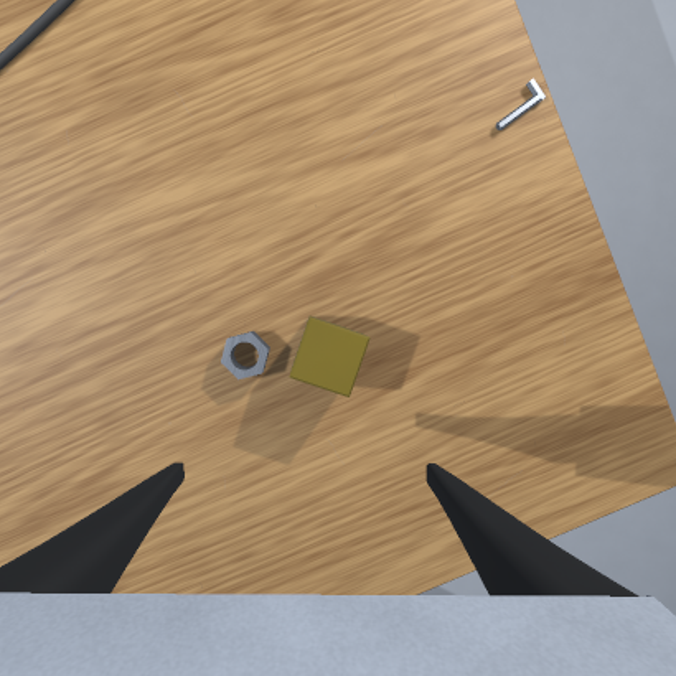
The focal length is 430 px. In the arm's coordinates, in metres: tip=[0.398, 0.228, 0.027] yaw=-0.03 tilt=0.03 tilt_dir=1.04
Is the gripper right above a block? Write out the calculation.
Block: pixel (328, 356)
Going straight down, the gripper lands at: (306, 403)
Gap right in the picture ~ 0.013 m
Gap up in the picture ~ 0.034 m
Picture right, in the arm's axes = (cos(yaw), sin(yaw)) = (cos(-0.03), sin(-0.03)) = (1.000, -0.030)
Picture up, in the arm's axes = (-sin(yaw), cos(yaw)) = (0.030, 1.000)
Move = gap right * picture right + gap up * picture up = 0.013 * (1.000, -0.030) + 0.034 * (0.030, 1.000) = (0.014, 0.034) m
Goal = tip + move = (0.398, 0.228) + (0.014, 0.034) = (0.412, 0.262) m
Length of the move = sqrt(0.014**2 + 0.034**2) = 0.037 m
Lined up (within 0.02 m)? 0.037 >= 0.02, so no
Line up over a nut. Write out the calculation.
Nut: pixel (236, 365)
Going straight down, the gripper lands at: (306, 403)
Gap right in the picture ~ -0.043 m
Gap up in the picture ~ 0.027 m
Picture right, in the arm's axes = (cos(yaw), sin(yaw)) = (cos(-0.03), sin(-0.03)) = (1.000, -0.030)
Picture up, in the arm's axes = (-sin(yaw), cos(yaw)) = (0.030, 1.000)
Move = gap right * picture right + gap up * picture up = -0.043 * (1.000, -0.030) + 0.027 * (0.030, 1.000) = (-0.042, 0.028) m
Goal = tip + move = (0.398, 0.228) + (-0.042, 0.028) = (0.356, 0.256) m
Length of the move = sqrt((-0.042)**2 + 0.028**2) = 0.050 m
Lined up before moving (within 0.02 m)? 0.050 >= 0.02, so no
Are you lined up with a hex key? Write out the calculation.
Hex key: pixel (525, 106)
Going straight down, the gripper lands at: (306, 403)
Gap right in the picture ~ 0.132 m
Gap up in the picture ~ 0.183 m
Picture right, in the arm's axes = (cos(yaw), sin(yaw)) = (cos(-0.03), sin(-0.03)) = (1.000, -0.030)
Picture up, in the arm's axes = (-sin(yaw), cos(yaw)) = (0.030, 1.000)
Move = gap right * picture right + gap up * picture up = 0.132 * (1.000, -0.030) + 0.183 * (0.030, 1.000) = (0.137, 0.179) m
Goal = tip + move = (0.398, 0.228) + (0.137, 0.179) = (0.535, 0.407) m
Length of the move = sqrt(0.137**2 + 0.179**2) = 0.225 m
Lined up (within 0.02 m)? 0.225 >= 0.02, so no
